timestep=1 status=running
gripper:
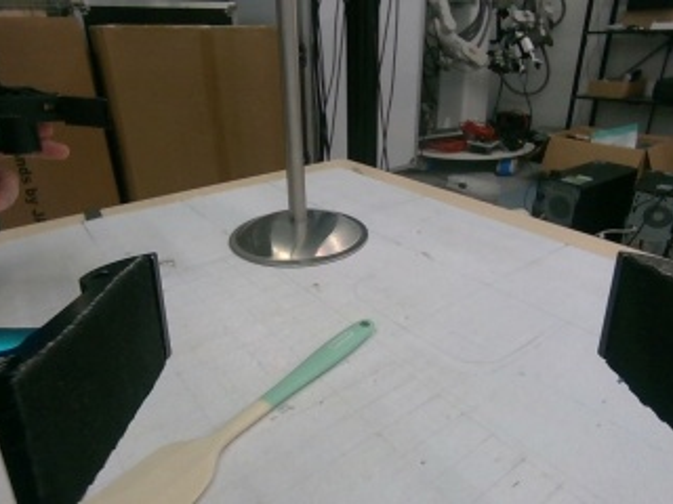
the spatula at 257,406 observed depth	0.27 m
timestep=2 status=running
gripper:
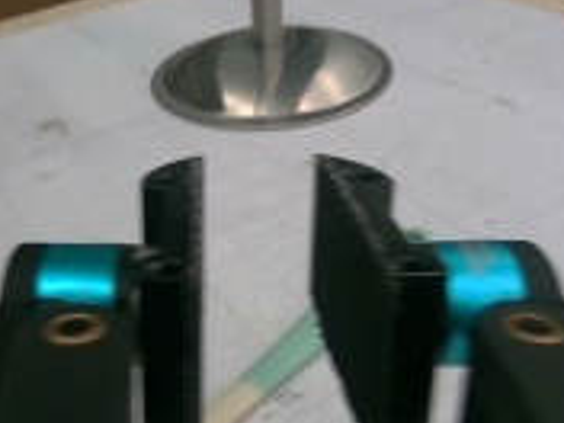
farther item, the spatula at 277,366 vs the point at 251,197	the point at 251,197
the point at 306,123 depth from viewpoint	0.38 m
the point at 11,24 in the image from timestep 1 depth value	1.50 m
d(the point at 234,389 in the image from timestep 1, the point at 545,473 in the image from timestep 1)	0.18 m
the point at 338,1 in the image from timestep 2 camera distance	0.54 m
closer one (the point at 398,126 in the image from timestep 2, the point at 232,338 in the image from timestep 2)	the point at 232,338 in the image from timestep 2
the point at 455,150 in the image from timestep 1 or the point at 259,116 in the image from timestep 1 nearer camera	the point at 259,116 in the image from timestep 1
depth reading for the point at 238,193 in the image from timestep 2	0.33 m
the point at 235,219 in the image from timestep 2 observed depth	0.31 m
